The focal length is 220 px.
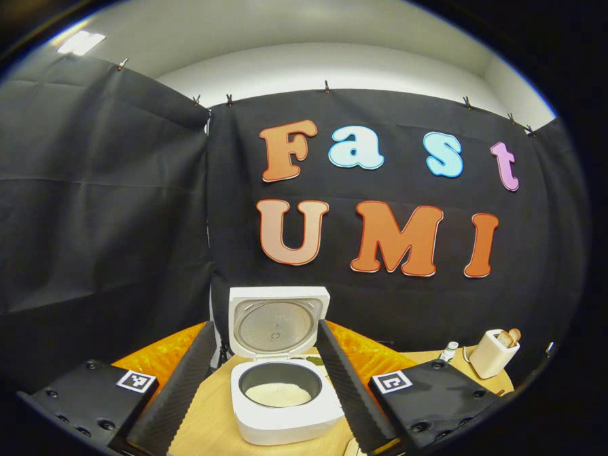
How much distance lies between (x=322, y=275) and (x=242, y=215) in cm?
47.8

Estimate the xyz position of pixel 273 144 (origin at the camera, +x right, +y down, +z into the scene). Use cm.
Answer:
(-13.0, -44.5, 94.2)

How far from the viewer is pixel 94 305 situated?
0.40m

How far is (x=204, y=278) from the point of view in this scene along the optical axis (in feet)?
3.13

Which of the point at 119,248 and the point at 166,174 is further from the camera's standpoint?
the point at 166,174

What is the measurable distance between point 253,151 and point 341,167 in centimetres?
42.5

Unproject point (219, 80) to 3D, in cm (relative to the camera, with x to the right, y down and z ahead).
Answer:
(-46.9, -106.7, 98.9)

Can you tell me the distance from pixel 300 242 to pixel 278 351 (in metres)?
0.52

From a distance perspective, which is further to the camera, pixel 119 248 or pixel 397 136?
pixel 397 136

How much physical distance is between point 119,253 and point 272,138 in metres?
0.86

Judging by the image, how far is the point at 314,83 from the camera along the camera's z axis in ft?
3.03

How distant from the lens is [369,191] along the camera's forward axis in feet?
2.76

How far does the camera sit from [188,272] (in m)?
0.86

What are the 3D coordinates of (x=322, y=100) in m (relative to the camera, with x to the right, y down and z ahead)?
(0.121, -0.713, 0.903)

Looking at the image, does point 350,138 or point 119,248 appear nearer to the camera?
point 119,248

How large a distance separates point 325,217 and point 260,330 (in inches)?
22.63

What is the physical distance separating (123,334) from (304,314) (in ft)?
2.18

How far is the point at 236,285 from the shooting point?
98.8cm

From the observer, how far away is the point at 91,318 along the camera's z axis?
369mm

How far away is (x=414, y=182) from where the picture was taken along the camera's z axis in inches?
31.48

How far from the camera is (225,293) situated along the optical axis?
99.6cm
